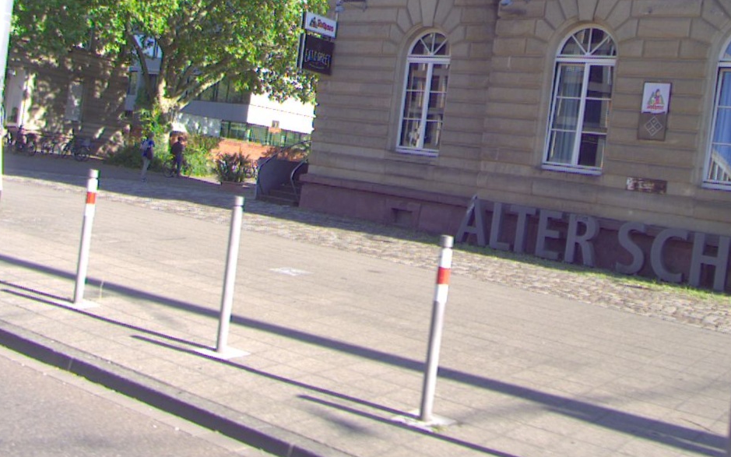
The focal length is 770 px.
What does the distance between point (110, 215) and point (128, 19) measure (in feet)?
86.5

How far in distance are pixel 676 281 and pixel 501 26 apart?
19.8ft

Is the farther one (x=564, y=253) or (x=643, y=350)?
(x=564, y=253)

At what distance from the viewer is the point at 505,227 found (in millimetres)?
14940

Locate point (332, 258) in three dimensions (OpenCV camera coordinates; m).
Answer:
(-0.45, 0.41, 11.44)

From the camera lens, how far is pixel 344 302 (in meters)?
8.20

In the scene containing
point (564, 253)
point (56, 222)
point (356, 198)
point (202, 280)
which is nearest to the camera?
point (202, 280)

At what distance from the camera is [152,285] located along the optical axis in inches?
323

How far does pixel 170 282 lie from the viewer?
845 centimetres

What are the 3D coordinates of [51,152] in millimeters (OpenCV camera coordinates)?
(-14075, -3356, 36688)

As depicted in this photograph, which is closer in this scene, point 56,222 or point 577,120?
point 56,222

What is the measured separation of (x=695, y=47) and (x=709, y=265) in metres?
3.68

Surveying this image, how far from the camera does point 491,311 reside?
854cm

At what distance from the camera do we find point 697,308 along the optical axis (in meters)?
10.3

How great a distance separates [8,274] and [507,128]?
9702 mm

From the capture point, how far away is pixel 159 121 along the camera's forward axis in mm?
40608

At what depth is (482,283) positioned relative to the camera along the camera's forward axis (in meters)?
10.5

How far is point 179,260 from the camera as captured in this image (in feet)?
32.4

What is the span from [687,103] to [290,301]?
27.5 ft

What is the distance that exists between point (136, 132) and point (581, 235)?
37.9m

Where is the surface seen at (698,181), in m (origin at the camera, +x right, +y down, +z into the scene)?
(5.74, -0.77, 12.63)

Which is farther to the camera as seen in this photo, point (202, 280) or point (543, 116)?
point (543, 116)

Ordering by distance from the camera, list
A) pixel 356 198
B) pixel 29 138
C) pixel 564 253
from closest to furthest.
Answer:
1. pixel 564 253
2. pixel 356 198
3. pixel 29 138
